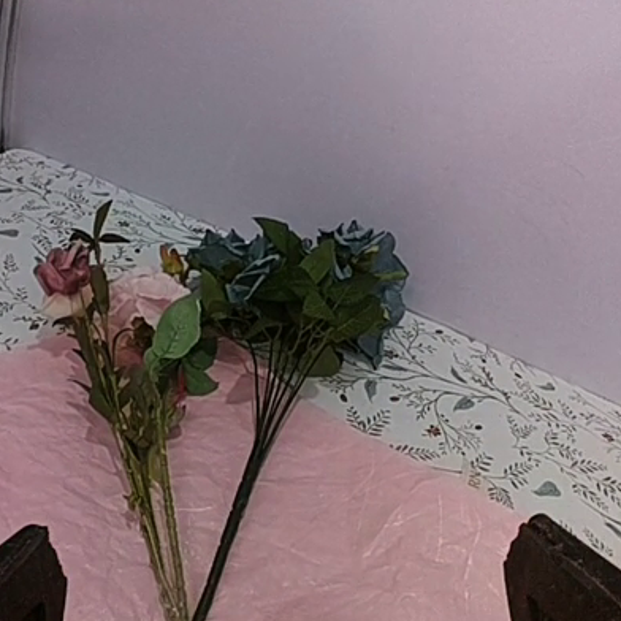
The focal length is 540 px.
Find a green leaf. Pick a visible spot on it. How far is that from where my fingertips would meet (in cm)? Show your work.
Where the fingertips would meet: at (285, 557), depth ≈ 9.3 cm
Green leaf: at (178, 331), depth ≈ 39.1 cm
Forward = object depth − fingertip depth = 39.1 − 9.3 = 29.8 cm
Right of the fingertips ≈ -7.5 cm
Down from the fingertips ≈ -1.6 cm
Total distance = √(forward² + right² + down²) = √(29.8² + (-7.5)² + (-1.6)²) = 30.8 cm
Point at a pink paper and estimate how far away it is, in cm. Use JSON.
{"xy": [368, 558], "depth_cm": 30.8}
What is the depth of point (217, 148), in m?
0.643
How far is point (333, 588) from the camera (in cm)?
28.6
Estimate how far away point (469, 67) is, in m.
0.489
